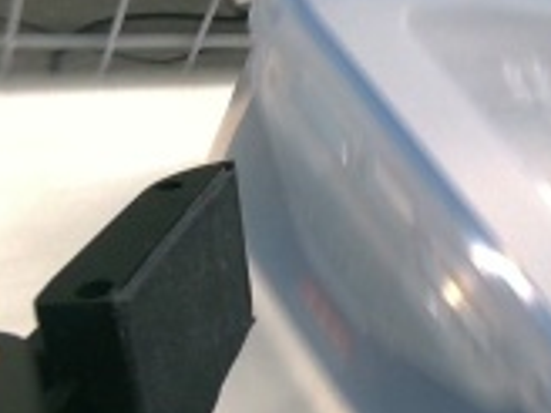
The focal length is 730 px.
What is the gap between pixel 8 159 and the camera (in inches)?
17.21

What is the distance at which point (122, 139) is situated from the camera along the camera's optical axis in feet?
1.567

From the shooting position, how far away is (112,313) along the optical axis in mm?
76

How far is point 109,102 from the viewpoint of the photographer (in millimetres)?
495

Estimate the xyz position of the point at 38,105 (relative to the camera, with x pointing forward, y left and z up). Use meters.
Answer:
(0.471, 0.135, 0.059)

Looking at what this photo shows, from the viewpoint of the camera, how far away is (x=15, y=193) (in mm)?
425

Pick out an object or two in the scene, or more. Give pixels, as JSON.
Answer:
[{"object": "box", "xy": [512, 182]}]

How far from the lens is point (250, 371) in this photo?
0.389m

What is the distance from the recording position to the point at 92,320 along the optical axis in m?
0.077

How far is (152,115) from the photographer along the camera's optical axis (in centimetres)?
50.1
